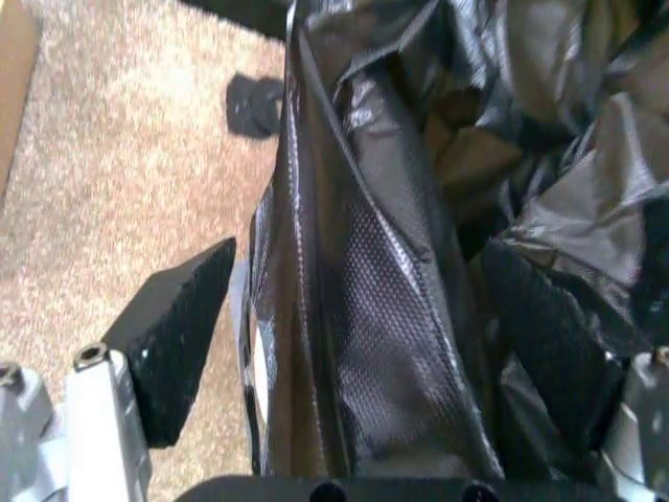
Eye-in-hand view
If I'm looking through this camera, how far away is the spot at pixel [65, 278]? ~29.4cm
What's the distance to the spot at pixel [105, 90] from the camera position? ~33.8cm
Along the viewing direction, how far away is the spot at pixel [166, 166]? ~34.7cm
